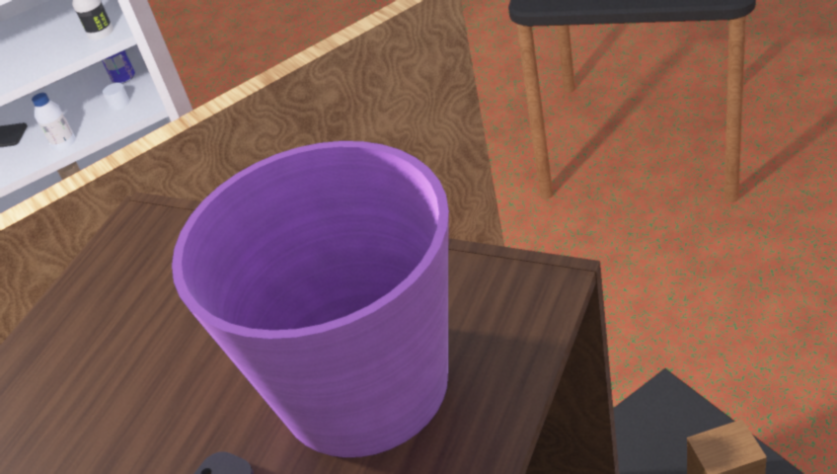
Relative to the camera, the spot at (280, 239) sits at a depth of 355 millimetres.
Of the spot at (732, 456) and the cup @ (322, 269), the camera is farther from the spot at (732, 456).
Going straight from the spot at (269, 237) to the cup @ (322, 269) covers 25 millimetres.
